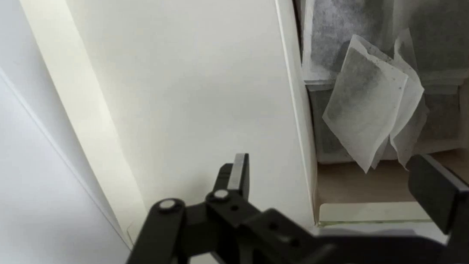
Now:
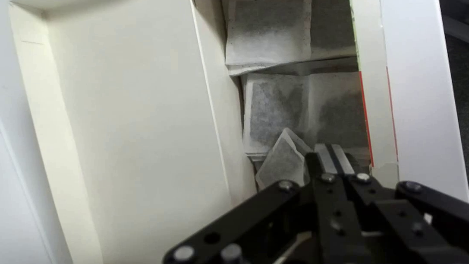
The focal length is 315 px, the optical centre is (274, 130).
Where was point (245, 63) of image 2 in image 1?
out of view
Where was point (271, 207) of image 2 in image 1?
on the gripper
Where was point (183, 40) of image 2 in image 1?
out of view
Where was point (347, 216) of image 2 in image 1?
on the gripper
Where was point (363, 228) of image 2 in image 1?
on the gripper
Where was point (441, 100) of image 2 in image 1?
out of view
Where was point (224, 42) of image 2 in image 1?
out of view
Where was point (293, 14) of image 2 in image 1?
out of view
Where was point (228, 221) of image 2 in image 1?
on the gripper
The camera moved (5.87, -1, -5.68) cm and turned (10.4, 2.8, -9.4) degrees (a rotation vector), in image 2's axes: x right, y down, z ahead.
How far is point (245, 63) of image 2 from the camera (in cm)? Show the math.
In image 1: out of view, so can't triangulate
Depth ≈ 28.5 cm
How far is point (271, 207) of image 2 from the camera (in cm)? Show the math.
In image 1: it moves with the camera, so can't triangulate
Depth ≈ 10.7 cm
